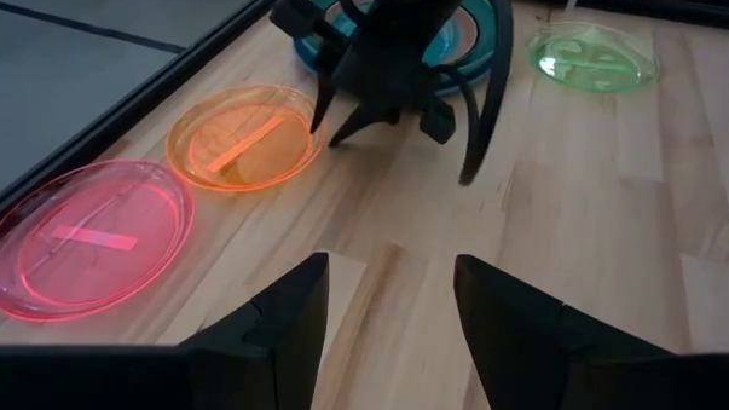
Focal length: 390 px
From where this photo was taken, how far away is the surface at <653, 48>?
52.2 centimetres
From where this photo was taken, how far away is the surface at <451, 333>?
27.6 centimetres
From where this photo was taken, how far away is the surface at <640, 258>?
31.5 centimetres
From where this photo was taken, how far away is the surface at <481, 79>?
45.2 centimetres
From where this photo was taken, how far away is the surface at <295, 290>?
8.0 centimetres
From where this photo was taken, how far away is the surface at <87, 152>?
37.7 centimetres
